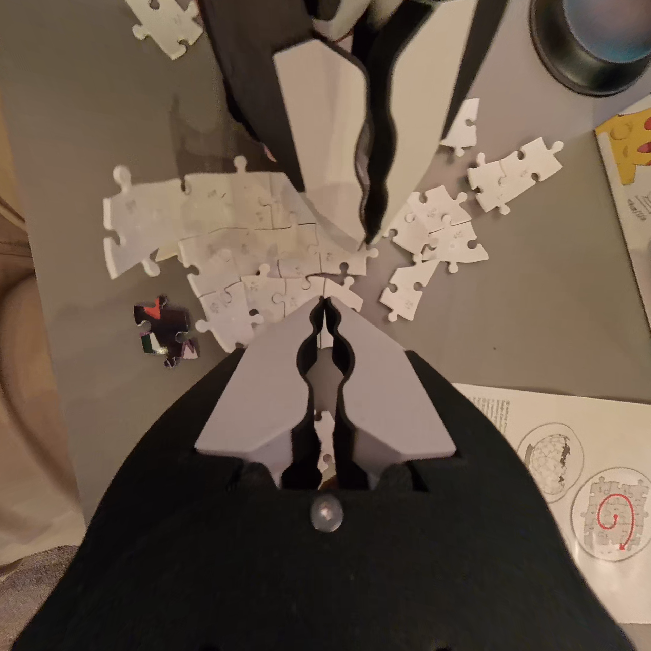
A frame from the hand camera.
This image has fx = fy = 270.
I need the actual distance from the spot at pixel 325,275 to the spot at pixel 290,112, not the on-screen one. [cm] 8.7
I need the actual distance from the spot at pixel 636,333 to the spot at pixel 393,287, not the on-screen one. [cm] 17.0
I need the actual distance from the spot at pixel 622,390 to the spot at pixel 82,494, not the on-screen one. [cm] 33.8
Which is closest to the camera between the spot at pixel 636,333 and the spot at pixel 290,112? spot at pixel 290,112
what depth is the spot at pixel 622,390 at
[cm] 18.3
